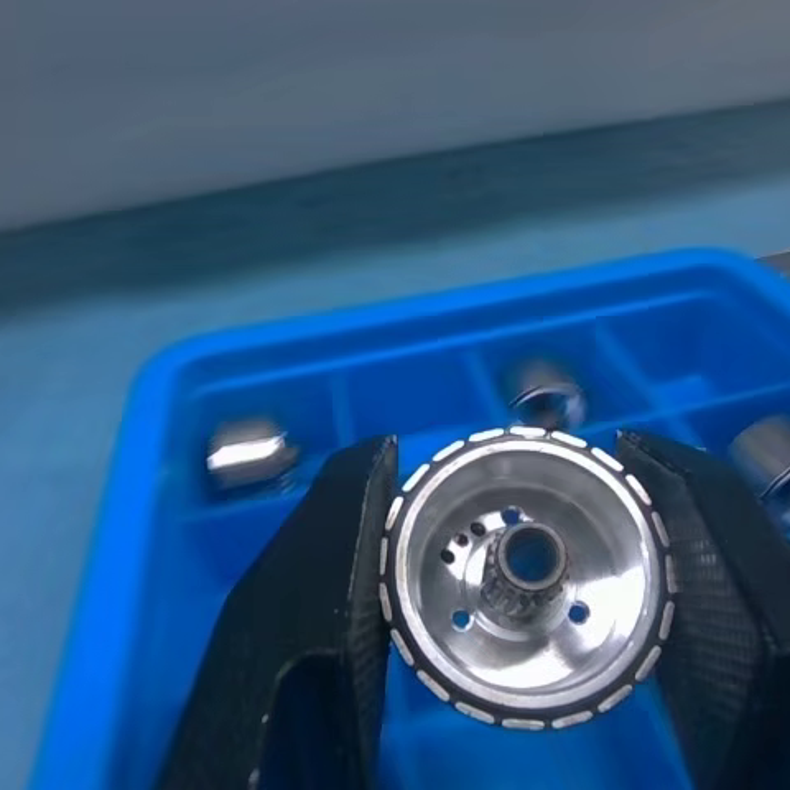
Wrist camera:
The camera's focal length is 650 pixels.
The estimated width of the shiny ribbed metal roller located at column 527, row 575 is 3.6 cm.
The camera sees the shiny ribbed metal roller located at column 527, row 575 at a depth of 8.0 cm.
